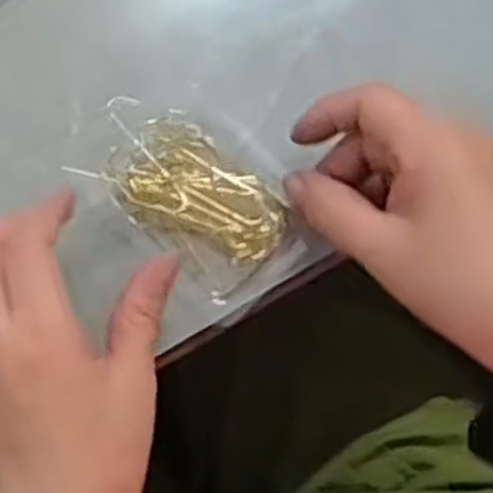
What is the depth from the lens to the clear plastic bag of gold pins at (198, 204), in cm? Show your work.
Opposite edges: (69, 246), (306, 246)
Real span parallel to the image plane ~ 10.8 cm
Span in pixels = 306 - 69 = 237 px
Focal length ~ 900 px
Distance from the camera = focal length * real span / span in pixels = 900 * 10.8 / 237 = 41.0 cm
